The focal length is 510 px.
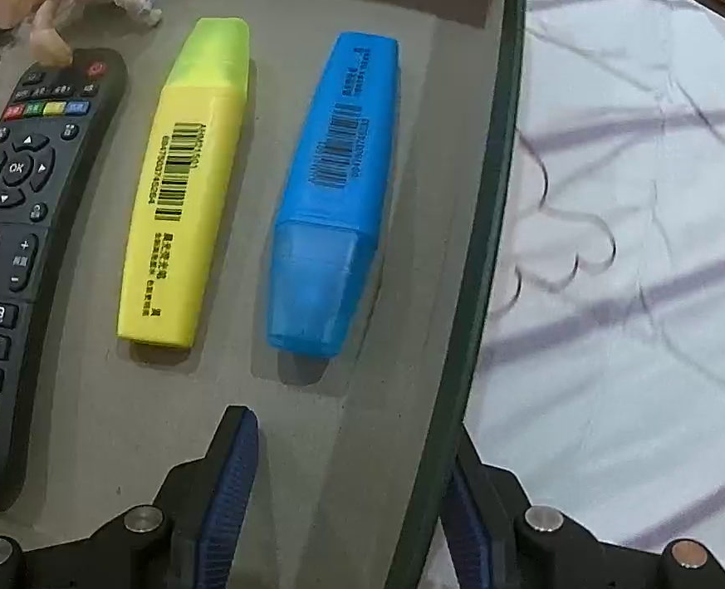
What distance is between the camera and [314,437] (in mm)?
123

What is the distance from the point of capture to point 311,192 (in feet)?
0.409

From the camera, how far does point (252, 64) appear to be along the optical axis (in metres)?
0.154

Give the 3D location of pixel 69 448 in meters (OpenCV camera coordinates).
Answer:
(-0.079, 0.042, 0.118)

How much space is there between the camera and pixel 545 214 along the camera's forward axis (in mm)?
149

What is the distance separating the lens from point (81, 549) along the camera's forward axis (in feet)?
0.231

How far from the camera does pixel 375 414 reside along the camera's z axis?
0.125 metres

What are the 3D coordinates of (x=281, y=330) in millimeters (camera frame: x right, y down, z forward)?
(-18, 8, 116)

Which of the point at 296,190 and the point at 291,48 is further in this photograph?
the point at 291,48

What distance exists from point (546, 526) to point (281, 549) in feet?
0.223

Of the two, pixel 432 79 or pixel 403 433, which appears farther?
pixel 432 79

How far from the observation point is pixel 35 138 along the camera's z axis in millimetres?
132

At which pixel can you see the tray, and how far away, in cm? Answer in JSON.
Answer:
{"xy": [501, 125], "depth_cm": 9.7}

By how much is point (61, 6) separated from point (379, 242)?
0.433 feet

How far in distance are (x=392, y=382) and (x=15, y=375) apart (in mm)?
100

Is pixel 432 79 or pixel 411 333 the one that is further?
pixel 432 79

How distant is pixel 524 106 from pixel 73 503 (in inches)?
7.27

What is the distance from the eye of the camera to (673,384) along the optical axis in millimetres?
135
